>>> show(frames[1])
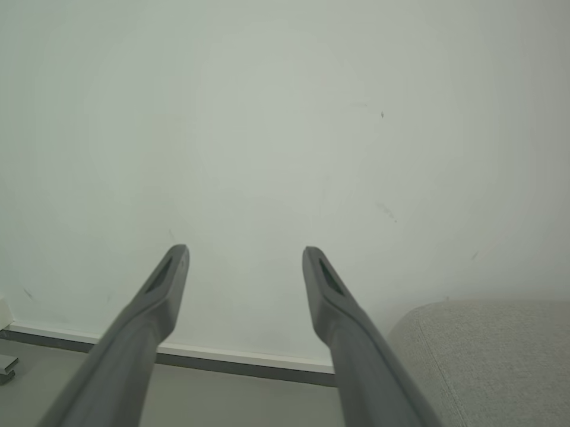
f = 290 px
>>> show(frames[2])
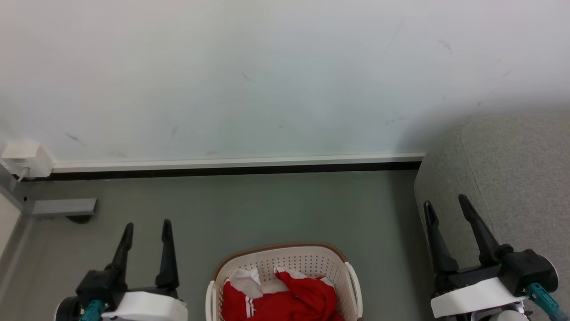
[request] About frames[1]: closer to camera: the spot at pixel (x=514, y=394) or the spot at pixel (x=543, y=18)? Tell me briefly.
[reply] The spot at pixel (x=514, y=394) is closest.
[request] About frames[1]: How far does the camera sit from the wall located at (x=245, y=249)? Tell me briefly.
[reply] Around 23.1 in.
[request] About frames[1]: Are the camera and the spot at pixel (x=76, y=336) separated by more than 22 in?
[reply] yep
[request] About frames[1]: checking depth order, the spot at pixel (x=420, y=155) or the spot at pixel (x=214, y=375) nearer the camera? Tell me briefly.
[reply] Pretty sure it's the spot at pixel (x=420, y=155).
